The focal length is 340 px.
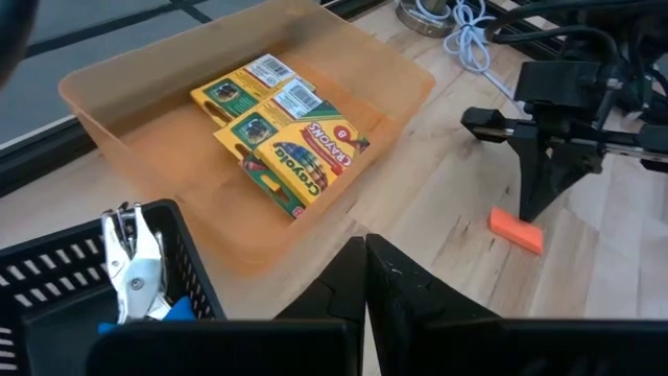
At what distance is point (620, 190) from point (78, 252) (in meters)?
0.53

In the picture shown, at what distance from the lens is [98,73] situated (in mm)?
240

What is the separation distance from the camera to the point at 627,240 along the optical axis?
354 mm

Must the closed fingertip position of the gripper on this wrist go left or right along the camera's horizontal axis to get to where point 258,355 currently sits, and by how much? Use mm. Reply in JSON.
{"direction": "left", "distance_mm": 18}

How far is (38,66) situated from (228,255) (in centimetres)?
193.1

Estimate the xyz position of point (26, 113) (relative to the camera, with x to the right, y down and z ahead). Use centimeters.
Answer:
(-126.4, -31.8, 136.6)

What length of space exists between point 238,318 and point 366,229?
12.3 centimetres

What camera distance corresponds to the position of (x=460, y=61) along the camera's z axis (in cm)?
49.5

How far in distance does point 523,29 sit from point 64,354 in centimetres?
71.6

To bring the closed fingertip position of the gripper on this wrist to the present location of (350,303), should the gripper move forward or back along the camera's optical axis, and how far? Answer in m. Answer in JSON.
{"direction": "back", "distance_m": 0.046}

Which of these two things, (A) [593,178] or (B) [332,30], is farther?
(A) [593,178]

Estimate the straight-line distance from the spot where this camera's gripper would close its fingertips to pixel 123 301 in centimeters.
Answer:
13.4

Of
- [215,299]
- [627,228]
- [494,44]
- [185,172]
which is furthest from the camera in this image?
[494,44]

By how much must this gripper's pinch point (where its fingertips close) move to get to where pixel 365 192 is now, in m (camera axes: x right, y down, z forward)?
(0.017, -0.018, 0.202)

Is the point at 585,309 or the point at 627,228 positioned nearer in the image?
the point at 585,309

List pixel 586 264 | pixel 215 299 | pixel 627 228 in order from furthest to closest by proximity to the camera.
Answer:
pixel 627 228 > pixel 586 264 > pixel 215 299

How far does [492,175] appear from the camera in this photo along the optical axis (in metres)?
0.36

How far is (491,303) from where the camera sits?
27.5 cm

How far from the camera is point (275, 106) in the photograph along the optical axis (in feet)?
1.04

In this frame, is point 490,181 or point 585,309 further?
point 490,181

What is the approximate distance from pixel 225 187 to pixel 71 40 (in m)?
1.99

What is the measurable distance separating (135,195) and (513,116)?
1.446 feet

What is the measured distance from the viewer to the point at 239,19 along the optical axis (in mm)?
325

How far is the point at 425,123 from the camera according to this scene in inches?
15.40

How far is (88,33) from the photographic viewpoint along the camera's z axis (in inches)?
67.78

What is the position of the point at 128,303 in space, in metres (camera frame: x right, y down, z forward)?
(-0.103, 0.056, 0.166)

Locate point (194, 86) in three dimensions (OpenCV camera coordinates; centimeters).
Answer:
(-13.6, -10.1, 32.5)
